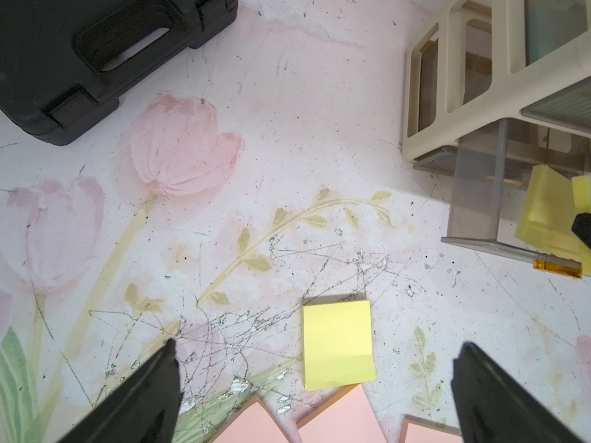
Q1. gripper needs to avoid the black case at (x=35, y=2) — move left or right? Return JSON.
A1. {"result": "right"}

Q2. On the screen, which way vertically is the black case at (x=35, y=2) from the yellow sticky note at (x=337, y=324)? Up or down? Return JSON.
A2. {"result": "up"}

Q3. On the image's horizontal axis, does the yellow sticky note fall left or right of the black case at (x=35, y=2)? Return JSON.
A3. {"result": "right"}

